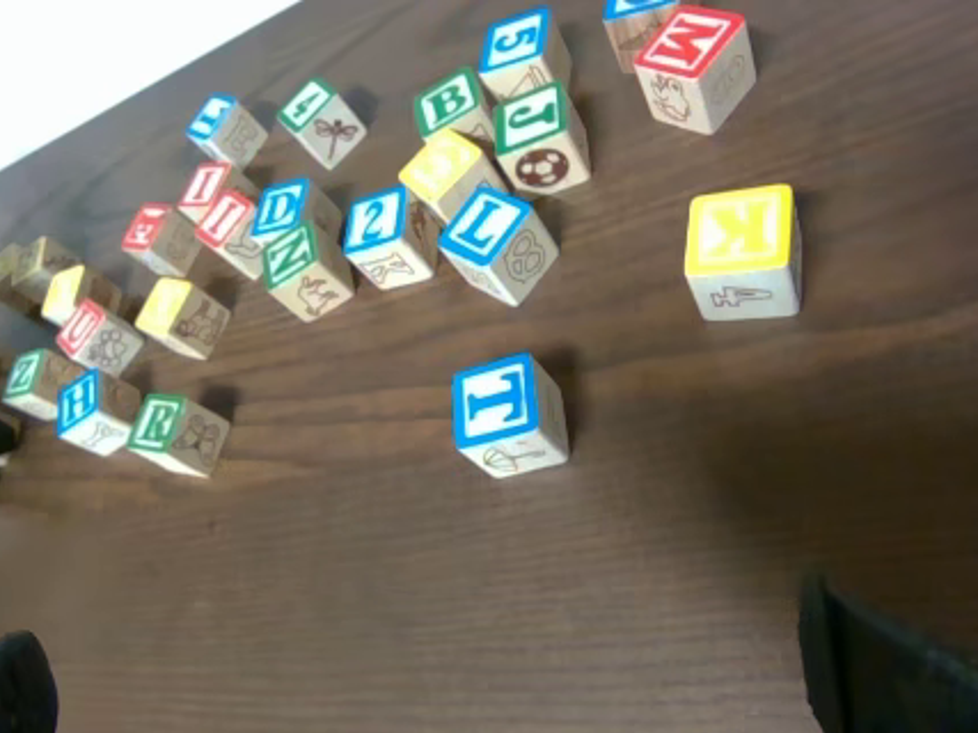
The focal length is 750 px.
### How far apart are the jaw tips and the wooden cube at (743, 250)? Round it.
19cm

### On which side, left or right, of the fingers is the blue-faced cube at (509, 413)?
Right

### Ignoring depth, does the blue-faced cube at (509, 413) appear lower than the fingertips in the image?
No

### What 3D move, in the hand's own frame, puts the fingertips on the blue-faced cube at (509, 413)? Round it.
Right 3cm, down 3cm, forward 15cm

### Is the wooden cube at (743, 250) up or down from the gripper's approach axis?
Up

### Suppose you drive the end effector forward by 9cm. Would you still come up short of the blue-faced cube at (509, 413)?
Yes

